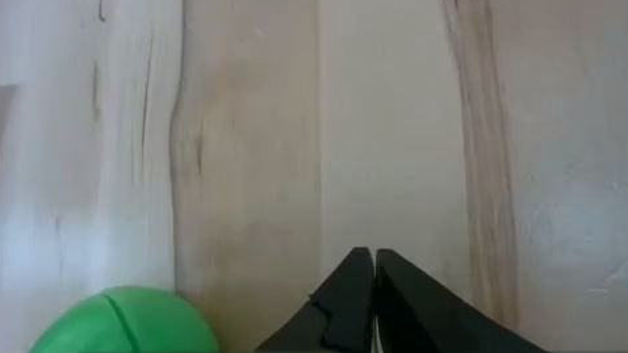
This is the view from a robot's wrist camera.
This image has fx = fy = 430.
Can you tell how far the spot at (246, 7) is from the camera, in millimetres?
about 161 mm
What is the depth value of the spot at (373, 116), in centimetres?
about 13.8 cm
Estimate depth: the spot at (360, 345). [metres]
about 0.059 m
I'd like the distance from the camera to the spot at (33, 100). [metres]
about 0.188 m
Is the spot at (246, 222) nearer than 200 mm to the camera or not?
yes
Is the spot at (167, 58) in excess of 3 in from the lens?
yes
